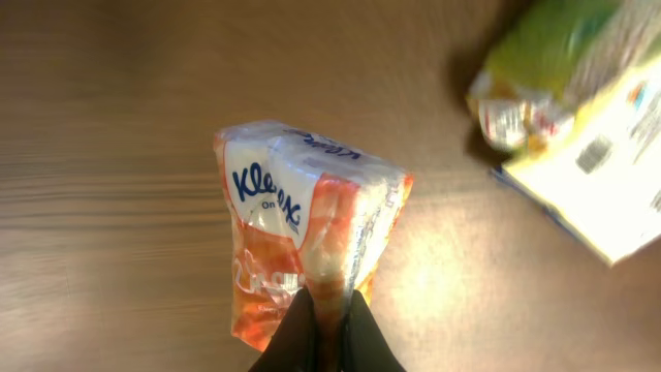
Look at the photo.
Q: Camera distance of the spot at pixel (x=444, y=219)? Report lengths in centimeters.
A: 25.8 centimeters
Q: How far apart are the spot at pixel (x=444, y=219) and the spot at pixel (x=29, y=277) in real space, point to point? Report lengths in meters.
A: 0.299 meters
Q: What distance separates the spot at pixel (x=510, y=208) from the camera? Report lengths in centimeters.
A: 26.3 centimeters
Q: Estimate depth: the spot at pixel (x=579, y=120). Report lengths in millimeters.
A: 187 millimeters
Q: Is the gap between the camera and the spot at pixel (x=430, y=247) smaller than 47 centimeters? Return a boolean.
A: True
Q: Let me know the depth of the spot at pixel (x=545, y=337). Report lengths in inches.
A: 12.5 inches
